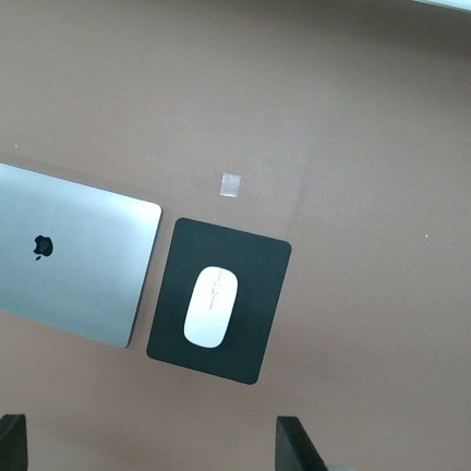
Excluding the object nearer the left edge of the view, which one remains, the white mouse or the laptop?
the white mouse
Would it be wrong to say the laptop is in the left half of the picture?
no
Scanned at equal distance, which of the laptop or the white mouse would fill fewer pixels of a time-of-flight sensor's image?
the white mouse
